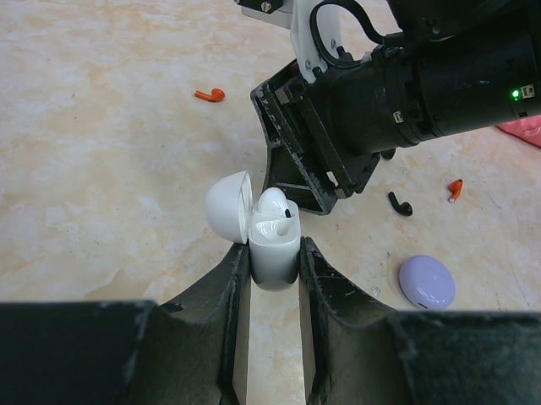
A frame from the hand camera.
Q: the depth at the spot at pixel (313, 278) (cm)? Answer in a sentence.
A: The spot at pixel (313, 278) has a depth from the camera of 9.7 cm.
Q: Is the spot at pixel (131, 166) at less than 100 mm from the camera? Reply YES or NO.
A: NO
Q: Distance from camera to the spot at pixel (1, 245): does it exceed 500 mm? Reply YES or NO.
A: NO
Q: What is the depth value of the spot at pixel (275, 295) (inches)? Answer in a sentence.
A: Seen from the camera, the spot at pixel (275, 295) lies at a depth of 10.0 in.
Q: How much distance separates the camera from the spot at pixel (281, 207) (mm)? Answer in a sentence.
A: The spot at pixel (281, 207) lies at roughly 136 mm from the camera.
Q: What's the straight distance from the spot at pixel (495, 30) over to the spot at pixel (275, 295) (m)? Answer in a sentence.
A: The spot at pixel (495, 30) and the spot at pixel (275, 295) sit about 0.209 m from each other.
